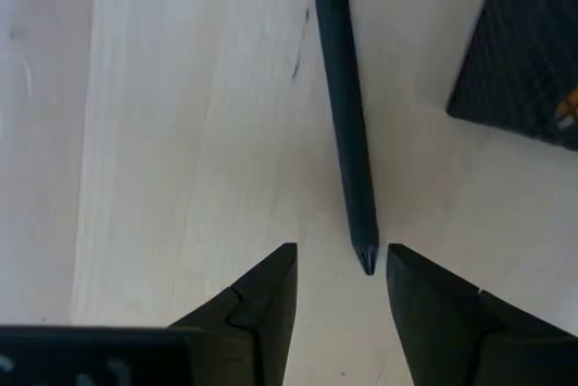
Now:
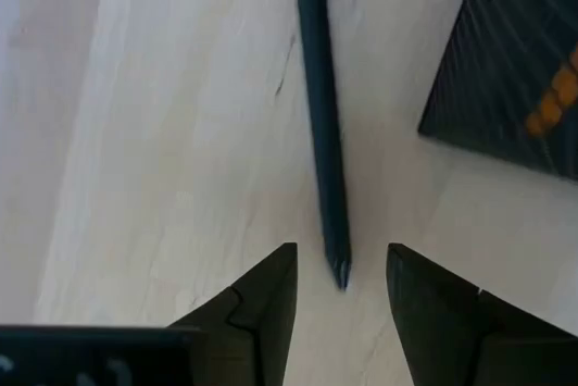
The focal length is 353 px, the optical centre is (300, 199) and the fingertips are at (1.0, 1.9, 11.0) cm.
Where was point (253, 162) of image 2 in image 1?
[274, 145]
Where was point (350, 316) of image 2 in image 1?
[380, 298]
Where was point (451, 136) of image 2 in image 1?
[480, 120]
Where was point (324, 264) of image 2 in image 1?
[350, 248]
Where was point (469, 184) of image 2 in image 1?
[500, 162]
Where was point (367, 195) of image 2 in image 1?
[393, 176]
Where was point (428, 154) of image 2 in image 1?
[457, 132]
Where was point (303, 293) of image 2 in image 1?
[329, 276]
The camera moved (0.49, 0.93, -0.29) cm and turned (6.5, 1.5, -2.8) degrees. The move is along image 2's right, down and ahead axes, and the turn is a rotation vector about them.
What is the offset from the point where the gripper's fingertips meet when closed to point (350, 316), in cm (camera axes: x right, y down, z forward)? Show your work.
Match in image 1: (380, 298)
Lens distortion: small
Corrected for the turn = (380, 298) rotated by (-6.5, -1.5, 2.8) degrees = (367, 346)
Parallax in y = 346 - 316 = 30 px
Pixels from centre = 346 - 199 = 147 px
Depth = (focal length · move down - pixels from centre · move ahead) / parallax = (353 · 0.93 - 147 · (-0.29)) / 30 = (328.29 - (-42.63)) / 30 = 370.92 / 30 = 12.4 cm
Right of the camera = (x - centre x) · depth / focal length = (350 - 300) · 12.4 / 353 = 1.8 cm
Down from the camera = (y - centre y) · depth / focal length = (316 - 199) · 12.4 / 353 = 4.1 cm
Offset = (right, down, depth) - fingertips = (1.8, 4.1, 12.4) - (1.0, 1.9, 11.0) = (0.8, 2.2, 1.4) cm
Would closing now pinch that exact spot? no
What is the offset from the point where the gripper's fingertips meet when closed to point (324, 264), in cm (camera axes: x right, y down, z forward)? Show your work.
Match in image 1: (350, 248)
Lens distortion: small
Corrected for the turn = (350, 248) rotated by (-6.5, -1.5, 2.8) degrees = (338, 292)
Parallax in y = 292 - 264 = 28 px
Pixels from centre = 292 - 199 = 93 px
Depth = (focal length · move down - pixels from centre · move ahead) / parallax = (353 · 0.93 - 93 · (-0.29)) / 28 = (328.29 - (-26.97)) / 28 = 355.26 / 28 = 12.7 cm
Right of the camera = (x - centre x) · depth / focal length = (324 - 300) · 12.7 / 353 = 0.9 cm
Down from the camera = (y - centre y) · depth / focal length = (264 - 199) · 12.7 / 353 = 2.3 cm
Offset = (right, down, depth) - fingertips = (0.9, 2.3, 12.7) - (1.0, 1.9, 11.0) = (-0.1, 0.4, 1.7) cm
Would closing now pinch that exact spot? maybe
